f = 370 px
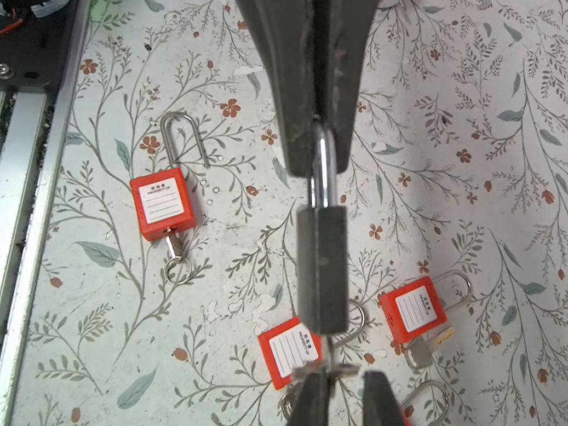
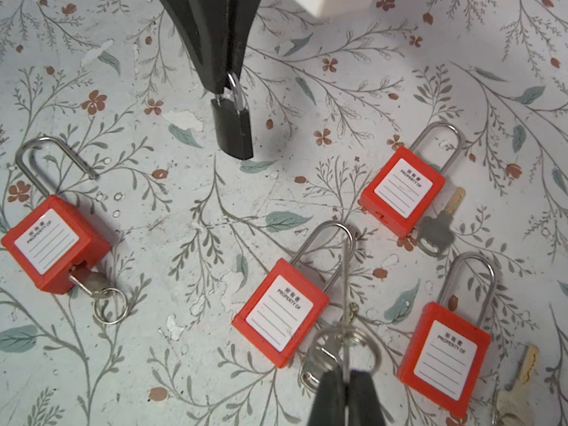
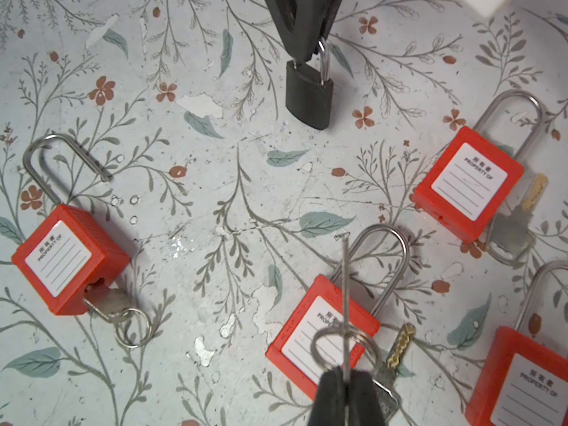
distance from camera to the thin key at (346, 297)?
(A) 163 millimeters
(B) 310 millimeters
A
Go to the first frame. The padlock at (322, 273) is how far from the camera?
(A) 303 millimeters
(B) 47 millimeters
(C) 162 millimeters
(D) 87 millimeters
D
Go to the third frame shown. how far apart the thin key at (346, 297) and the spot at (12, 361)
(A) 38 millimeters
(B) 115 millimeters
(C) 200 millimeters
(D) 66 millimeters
C
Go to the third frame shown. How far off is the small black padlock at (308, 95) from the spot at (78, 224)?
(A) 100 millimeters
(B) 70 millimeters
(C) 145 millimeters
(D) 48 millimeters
C
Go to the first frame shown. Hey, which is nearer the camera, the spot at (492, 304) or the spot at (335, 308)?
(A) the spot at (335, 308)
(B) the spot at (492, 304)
A
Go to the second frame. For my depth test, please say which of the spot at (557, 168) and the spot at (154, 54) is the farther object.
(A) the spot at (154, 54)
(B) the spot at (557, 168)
A
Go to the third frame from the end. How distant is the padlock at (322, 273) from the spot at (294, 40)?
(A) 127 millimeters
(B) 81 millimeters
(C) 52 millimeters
C
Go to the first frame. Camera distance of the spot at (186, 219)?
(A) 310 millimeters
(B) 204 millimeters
A
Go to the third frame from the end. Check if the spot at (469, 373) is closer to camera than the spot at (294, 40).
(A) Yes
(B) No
B
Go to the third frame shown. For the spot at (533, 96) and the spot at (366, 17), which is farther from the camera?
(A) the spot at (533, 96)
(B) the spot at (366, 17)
B
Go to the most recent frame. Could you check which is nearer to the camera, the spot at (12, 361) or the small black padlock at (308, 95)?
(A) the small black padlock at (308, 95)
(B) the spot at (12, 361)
A
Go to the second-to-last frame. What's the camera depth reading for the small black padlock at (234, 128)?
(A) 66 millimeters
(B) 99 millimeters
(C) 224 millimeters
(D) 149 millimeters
C
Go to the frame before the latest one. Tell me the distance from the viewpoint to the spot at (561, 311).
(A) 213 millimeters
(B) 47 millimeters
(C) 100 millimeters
A
